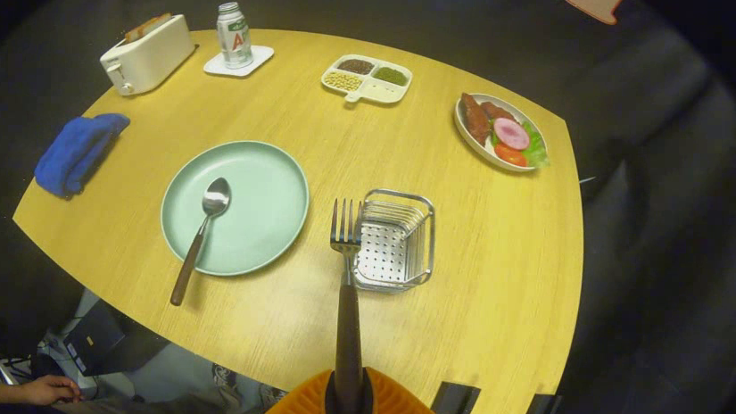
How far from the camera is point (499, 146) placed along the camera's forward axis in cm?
47.9

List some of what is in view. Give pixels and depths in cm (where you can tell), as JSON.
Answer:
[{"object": "wire cutlery holder", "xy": [395, 239]}, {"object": "wooden table", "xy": [498, 299], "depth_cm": 34.8}, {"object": "fork", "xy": [347, 282]}, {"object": "spoon", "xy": [199, 238], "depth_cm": 30.7}, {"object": "pale green plate", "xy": [256, 193], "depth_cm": 37.8}, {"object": "coaster", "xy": [260, 59], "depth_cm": 53.6}]

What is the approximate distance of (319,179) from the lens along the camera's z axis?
40.6 centimetres

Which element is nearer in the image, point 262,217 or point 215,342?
point 215,342

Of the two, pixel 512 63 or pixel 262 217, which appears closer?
pixel 262 217

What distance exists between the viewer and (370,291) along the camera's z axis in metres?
0.331

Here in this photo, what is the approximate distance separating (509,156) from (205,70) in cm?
64.1

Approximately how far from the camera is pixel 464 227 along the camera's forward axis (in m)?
0.396

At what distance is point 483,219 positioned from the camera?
409 millimetres

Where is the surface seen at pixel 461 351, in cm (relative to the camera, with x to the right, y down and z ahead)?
(12.2, 19.8, 30.8)

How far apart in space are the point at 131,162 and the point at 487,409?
2.344 ft

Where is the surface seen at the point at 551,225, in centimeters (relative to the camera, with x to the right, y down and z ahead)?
(31.2, 2.0, 42.7)

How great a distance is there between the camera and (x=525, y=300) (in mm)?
353

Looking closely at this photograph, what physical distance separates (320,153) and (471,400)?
44.1 cm

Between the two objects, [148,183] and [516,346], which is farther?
[148,183]

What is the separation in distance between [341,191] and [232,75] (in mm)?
397

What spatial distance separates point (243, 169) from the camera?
39.3 centimetres

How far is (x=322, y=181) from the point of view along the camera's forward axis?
15.95 inches
